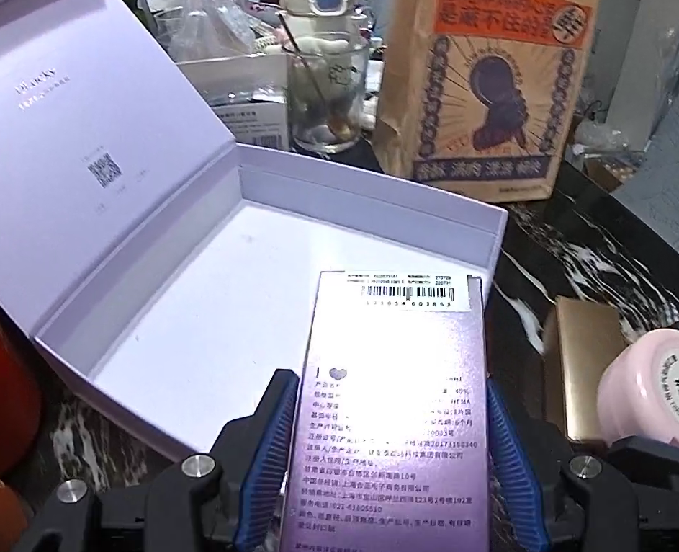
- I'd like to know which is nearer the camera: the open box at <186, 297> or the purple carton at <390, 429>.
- The purple carton.
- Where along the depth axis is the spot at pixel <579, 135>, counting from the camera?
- 146 cm.
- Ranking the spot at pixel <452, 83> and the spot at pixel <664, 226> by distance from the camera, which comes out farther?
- The spot at pixel <664, 226>.
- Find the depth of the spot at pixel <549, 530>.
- 6 cm.
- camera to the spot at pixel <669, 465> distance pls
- 8 cm.
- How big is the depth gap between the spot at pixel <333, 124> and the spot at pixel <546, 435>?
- 35 cm.
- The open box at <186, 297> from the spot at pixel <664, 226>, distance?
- 84 cm.
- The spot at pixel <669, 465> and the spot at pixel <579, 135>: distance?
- 171 cm.
